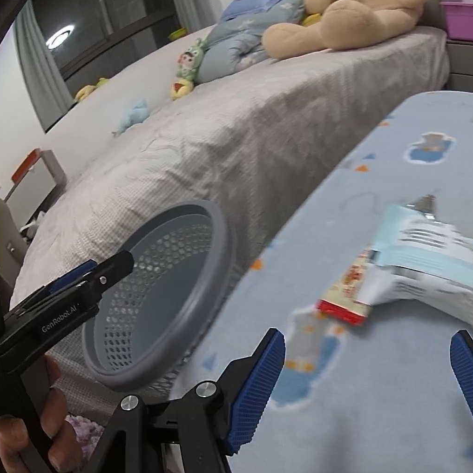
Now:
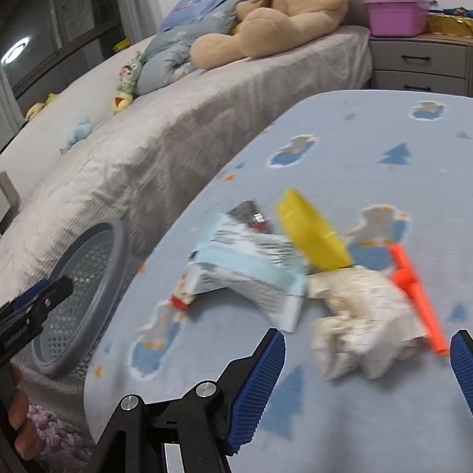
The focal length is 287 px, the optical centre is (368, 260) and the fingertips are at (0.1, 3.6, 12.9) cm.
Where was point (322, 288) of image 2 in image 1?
out of view
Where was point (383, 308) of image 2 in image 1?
out of view
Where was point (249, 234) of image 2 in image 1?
[458, 237]
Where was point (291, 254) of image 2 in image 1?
out of view
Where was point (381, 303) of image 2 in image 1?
out of view
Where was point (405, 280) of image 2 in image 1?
out of view
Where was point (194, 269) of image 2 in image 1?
[375, 273]
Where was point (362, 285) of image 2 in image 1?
out of view
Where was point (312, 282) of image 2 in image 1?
out of view
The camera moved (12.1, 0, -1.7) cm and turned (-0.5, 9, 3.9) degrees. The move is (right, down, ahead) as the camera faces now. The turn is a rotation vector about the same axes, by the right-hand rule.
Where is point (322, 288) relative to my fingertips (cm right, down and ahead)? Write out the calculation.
Same point in image 1: out of view, so can't triangulate
Depth by eye ≈ 19.6 cm
Right of the camera = (x - centre x) · depth / focal length = (322 - 368) · 19.6 / 287 = -3.1 cm
Down from the camera = (y - centre y) · depth / focal length = (288 - 260) · 19.6 / 287 = 1.9 cm
From the fingertips = (right, down, depth) - fingertips = (-3.1, 1.9, 19.6) - (0.1, 3.6, 12.9) = (-3.2, -1.7, 6.7) cm
Between the fingers? no
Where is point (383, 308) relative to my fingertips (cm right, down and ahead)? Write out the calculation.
Same point in image 1: out of view, so can't triangulate
Depth by eye ≈ 17.1 cm
Right of the camera = (x - centre x) · depth / focal length = (383 - 368) · 17.1 / 287 = 0.9 cm
Down from the camera = (y - centre y) · depth / focal length = (308 - 260) · 17.1 / 287 = 2.9 cm
From the fingertips = (right, down, depth) - fingertips = (0.9, 2.9, 17.1) - (0.1, 3.6, 12.9) = (0.8, -0.7, 4.2) cm
Between the fingers? no
